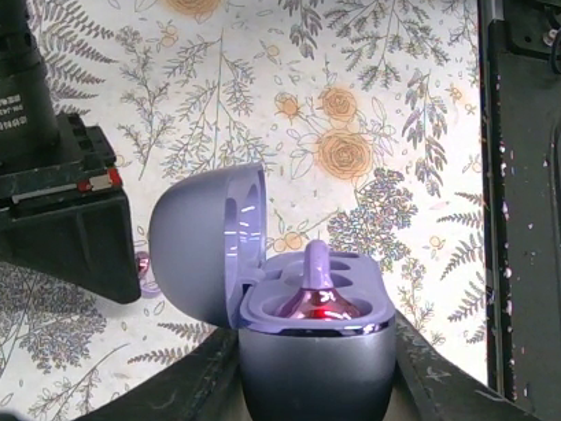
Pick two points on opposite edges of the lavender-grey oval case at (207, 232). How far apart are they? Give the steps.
Actual size ≈ 2.7 cm
Endpoints: (207, 172), (207, 322)
Apparent size = 322 − 172 = 150 px
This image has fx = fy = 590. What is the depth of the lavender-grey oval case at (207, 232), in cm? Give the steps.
Distance = focal length × actual size / apparent size = 590 × 2.7 / 150 = 10.6 cm
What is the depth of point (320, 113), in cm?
43.8
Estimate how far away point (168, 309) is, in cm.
37.1
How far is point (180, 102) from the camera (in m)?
0.42
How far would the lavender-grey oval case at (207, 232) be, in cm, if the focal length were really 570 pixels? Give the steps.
Distance = focal length × actual size / apparent size = 570 × 2.7 / 150 = 10.3 cm
